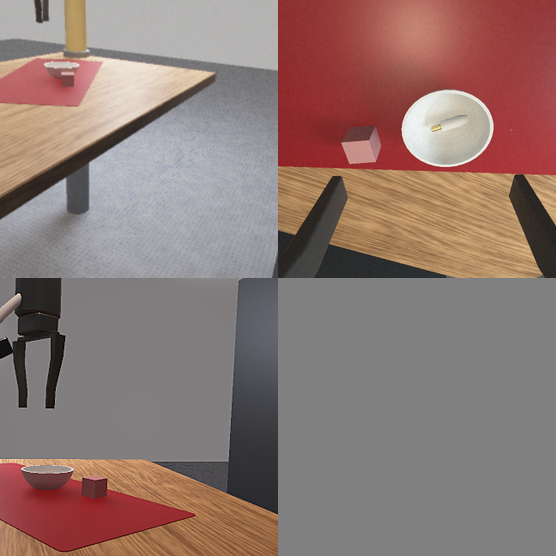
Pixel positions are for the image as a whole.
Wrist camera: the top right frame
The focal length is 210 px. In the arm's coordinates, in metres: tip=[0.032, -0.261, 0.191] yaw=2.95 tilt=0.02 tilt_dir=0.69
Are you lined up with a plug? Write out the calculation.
Plug: at (450, 123)
Going straight down, the gripper lands at: (430, 94)
Error right in the image ≈ 0.021 m
Error up in the image ≈ -0.038 m
Image right, in the arm's axes = (cos(yaw), sin(yaw)) = (cos(2.95), sin(2.95)) = (-0.982, 0.190)
Image up, in the arm's axes = (-sin(yaw), cos(yaw)) = (-0.190, -0.982)
Move = error right · image right + error up · image up = 0.021 · (-0.982, 0.190) + (-0.038) · (-0.190, -0.982) = (-0.013, 0.041) m
New position = tip + move = (0.032, -0.261) + (-0.013, 0.041) = (0.019, -0.220) m
Distance to move = √((-0.013)² + 0.041²) = 0.043 m
Lined up (within 0.02 m)? 0.043 ≥ 0.02, so no
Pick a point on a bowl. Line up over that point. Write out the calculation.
Bowl: at (451, 141)
Going straight down, the gripper lands at: (430, 94)
Error right in the image ≈ 0.023 m
Error up in the image ≈ -0.065 m
Image right, in the arm's axes = (cos(yaw), sin(yaw)) = (cos(2.95), sin(2.95)) = (-0.982, 0.190)
Image up, in the arm's axes = (-sin(yaw), cos(yaw)) = (-0.190, -0.982)
Move = error right · image right + error up · image up = 0.023 · (-0.982, 0.190) + (-0.065) · (-0.190, -0.982) = (-0.010, 0.068) m
New position = tip + move = (0.032, -0.261) + (-0.010, 0.068) = (0.022, -0.193) m
Distance to move = √((-0.010)² + 0.068²) = 0.069 m
Lined up before moving (within 0.02 m)? 0.069 ≥ 0.02, so no
